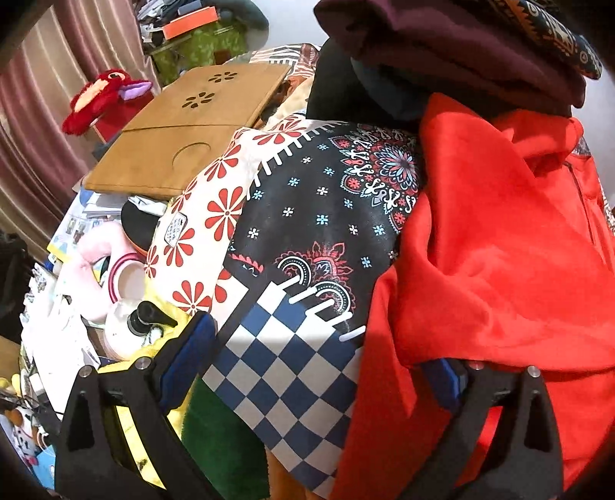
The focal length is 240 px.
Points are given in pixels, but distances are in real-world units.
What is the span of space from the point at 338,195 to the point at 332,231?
2.4cm

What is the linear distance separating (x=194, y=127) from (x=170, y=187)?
14.9 cm

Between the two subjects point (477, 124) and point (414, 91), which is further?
point (414, 91)

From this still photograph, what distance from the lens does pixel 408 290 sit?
9.8 cm

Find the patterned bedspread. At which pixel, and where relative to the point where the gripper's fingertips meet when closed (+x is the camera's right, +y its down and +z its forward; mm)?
(327,215), offset (11, -52, -5)

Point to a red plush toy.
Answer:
[104, 96]

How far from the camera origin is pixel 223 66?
0.52m

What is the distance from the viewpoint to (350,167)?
0.14m

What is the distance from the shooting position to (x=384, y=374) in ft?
0.28

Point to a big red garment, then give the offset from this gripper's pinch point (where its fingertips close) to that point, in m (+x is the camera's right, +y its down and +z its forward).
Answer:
(500,250), offset (0.117, -0.033, -0.022)

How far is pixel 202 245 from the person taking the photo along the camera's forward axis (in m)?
0.16

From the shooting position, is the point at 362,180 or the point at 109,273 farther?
the point at 109,273

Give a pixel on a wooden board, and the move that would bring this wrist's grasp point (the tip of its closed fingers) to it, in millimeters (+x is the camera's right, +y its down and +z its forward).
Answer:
(192, 127), offset (-216, -260, 231)

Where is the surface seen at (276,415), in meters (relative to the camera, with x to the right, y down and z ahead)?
(-0.015, 0.080, 0.091)

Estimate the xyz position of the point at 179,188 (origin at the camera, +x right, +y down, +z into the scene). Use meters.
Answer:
(-0.186, -0.087, 0.299)

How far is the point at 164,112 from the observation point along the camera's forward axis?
392 millimetres

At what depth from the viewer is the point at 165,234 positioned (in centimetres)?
18.4

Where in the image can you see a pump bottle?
(127,327)

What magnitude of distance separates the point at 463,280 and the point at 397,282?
36mm

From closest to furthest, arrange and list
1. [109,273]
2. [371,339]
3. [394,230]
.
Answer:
[371,339] < [394,230] < [109,273]

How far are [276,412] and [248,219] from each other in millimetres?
105

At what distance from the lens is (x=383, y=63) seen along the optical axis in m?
0.11
